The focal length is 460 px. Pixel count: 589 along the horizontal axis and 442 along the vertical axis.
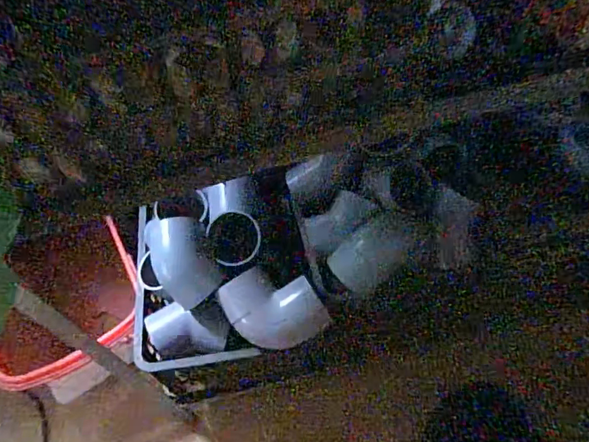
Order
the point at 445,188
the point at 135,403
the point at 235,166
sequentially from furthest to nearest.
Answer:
the point at 135,403 > the point at 235,166 > the point at 445,188

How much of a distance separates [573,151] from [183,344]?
671mm

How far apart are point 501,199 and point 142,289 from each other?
0.64m

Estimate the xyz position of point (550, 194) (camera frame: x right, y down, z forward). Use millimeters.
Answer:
(321, -34, 577)

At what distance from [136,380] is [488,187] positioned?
0.79 m

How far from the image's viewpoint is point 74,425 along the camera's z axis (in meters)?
1.00

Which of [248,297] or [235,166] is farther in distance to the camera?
[235,166]

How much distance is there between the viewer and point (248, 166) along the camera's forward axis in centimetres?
88.3

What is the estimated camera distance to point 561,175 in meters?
0.56

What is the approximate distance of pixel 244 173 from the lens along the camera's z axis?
88.1cm

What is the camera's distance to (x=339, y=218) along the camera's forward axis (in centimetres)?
83.6

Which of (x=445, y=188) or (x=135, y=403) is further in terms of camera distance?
(x=135, y=403)

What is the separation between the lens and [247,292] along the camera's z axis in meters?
0.75

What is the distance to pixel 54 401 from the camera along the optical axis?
0.99 m

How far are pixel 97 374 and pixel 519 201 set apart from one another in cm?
88.3

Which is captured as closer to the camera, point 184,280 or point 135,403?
point 184,280

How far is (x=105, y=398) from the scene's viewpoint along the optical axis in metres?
1.00

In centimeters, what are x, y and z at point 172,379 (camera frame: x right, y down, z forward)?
(-25.5, 33.0, 95.8)

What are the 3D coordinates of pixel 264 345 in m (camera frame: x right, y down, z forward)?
(-0.050, 0.207, 0.764)

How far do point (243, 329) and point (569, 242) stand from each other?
492mm

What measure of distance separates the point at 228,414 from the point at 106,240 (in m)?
0.50

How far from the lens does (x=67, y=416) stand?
1.00m

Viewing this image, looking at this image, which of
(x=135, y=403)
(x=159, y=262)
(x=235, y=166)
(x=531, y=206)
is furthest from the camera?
(x=135, y=403)
